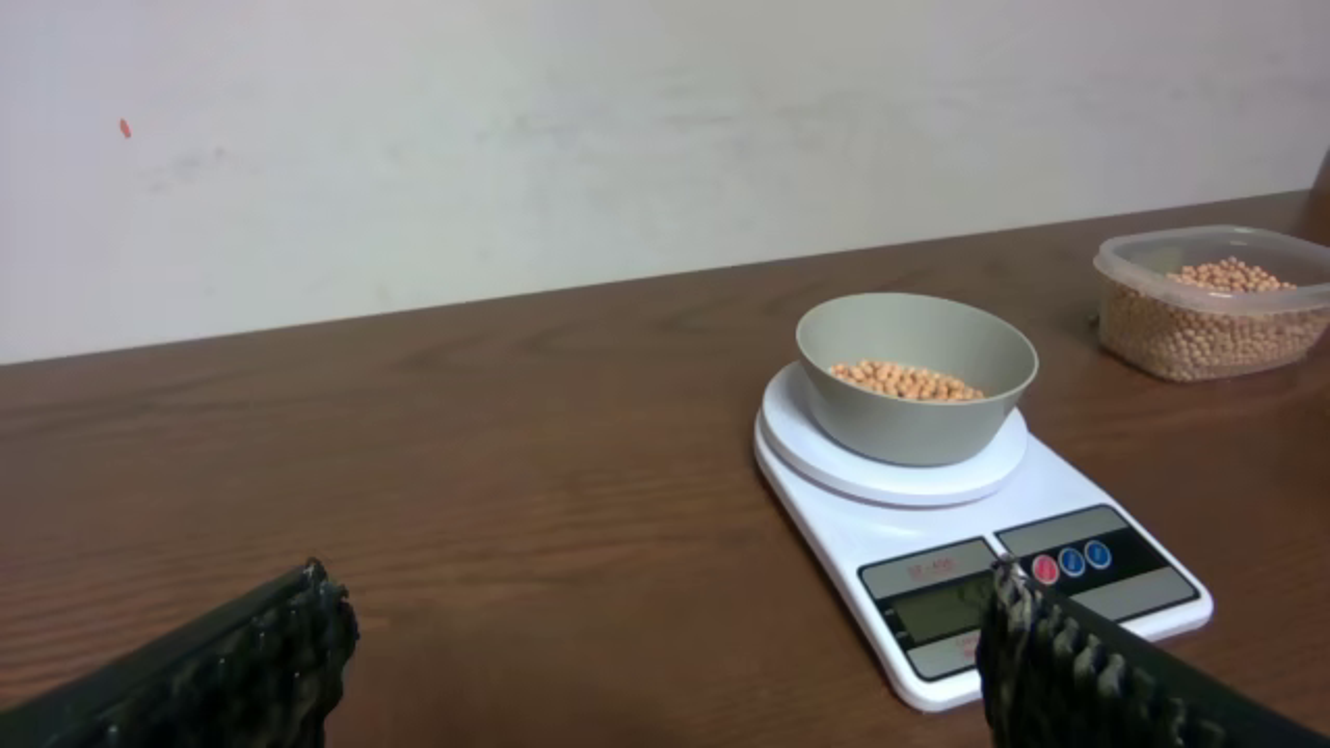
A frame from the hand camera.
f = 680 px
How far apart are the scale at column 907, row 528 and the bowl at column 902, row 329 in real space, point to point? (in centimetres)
About 13.2 centimetres.
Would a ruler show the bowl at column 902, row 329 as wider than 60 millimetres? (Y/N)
Y.
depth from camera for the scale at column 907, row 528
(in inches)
About 12.5 inches.
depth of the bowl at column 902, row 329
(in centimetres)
About 39.9 centimetres.
